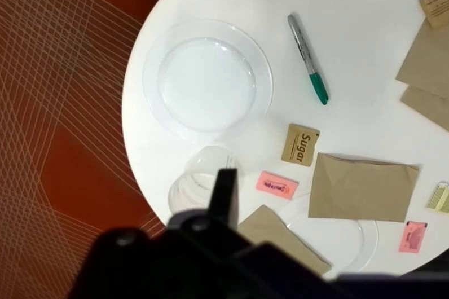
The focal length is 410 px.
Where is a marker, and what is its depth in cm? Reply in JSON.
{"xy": [307, 57], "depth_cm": 57.5}
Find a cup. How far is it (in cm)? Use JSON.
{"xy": [196, 187], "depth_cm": 67.1}
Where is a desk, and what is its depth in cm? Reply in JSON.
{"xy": [362, 1], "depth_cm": 55.2}
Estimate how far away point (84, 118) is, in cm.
91.4
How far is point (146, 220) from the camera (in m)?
1.016
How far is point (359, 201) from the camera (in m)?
0.669
